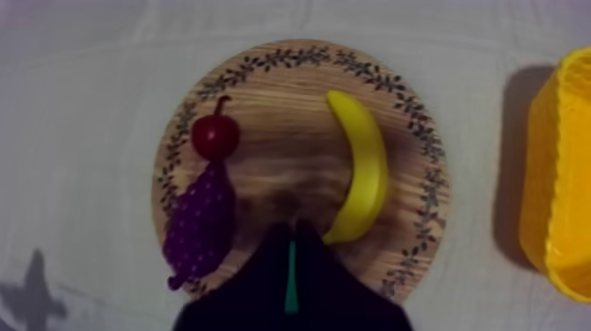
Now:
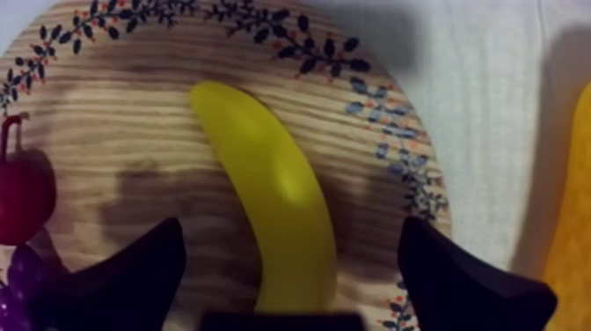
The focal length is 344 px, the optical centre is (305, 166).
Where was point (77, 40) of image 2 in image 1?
[268, 66]
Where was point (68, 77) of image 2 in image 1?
[260, 83]
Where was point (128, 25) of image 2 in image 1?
[296, 62]
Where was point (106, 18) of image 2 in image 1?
[285, 58]
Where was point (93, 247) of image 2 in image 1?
[256, 171]
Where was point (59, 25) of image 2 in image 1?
[257, 57]
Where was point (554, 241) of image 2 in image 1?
[524, 192]
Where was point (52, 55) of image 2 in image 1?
[251, 71]
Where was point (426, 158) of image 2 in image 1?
[432, 130]
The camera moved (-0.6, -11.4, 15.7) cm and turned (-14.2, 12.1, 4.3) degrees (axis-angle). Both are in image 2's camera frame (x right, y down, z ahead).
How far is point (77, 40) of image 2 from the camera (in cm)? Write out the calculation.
In image 1: (268, 66)
Lens distortion: too large to triangulate
Depth ≈ 13.1 cm
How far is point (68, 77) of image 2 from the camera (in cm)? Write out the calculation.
In image 1: (260, 83)
Lens distortion: too large to triangulate
Depth ≈ 13.6 cm
